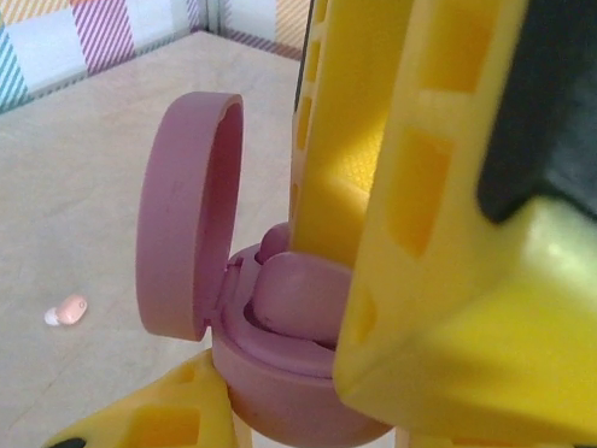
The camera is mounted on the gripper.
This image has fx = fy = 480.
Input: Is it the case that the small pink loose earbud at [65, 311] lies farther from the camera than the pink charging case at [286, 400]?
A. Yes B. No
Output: A. Yes
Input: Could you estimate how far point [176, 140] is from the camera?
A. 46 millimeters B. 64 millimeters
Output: B. 64 millimeters
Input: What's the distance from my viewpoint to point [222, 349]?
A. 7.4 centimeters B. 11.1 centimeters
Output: A. 7.4 centimeters
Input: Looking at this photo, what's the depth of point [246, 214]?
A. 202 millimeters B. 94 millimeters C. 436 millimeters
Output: C. 436 millimeters
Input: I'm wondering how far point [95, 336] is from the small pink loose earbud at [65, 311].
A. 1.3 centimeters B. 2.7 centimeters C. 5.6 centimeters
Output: B. 2.7 centimeters
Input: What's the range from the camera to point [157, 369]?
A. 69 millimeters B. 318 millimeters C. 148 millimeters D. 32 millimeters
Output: B. 318 millimeters
